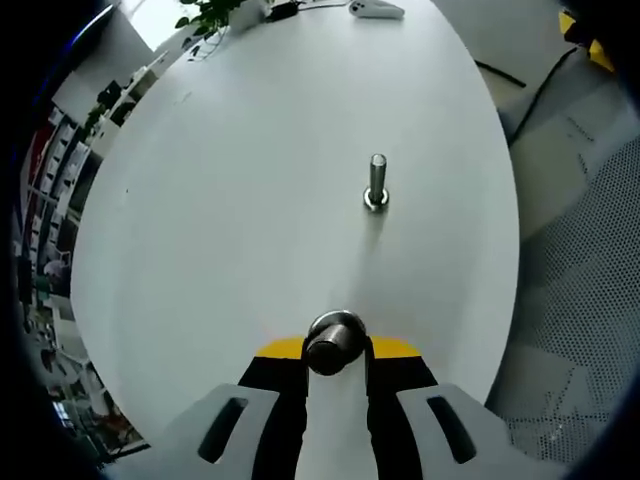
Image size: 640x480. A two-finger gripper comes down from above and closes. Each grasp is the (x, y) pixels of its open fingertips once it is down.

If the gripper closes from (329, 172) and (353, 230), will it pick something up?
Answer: No

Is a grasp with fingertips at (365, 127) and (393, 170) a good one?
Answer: No

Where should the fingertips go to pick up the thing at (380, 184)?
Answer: [[366, 159], [394, 214]]

